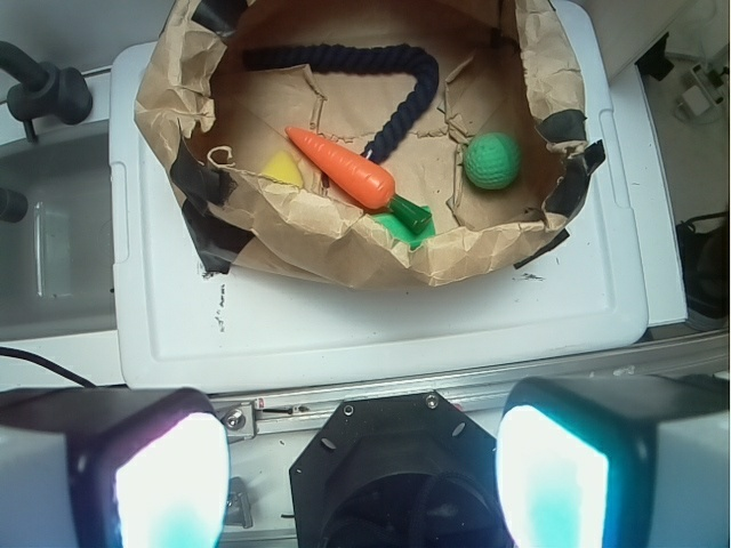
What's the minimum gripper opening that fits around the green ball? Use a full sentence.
The real width of the green ball is roughly 3.9 cm.
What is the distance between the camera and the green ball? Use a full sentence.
The photo places the green ball at a depth of 26.1 cm.
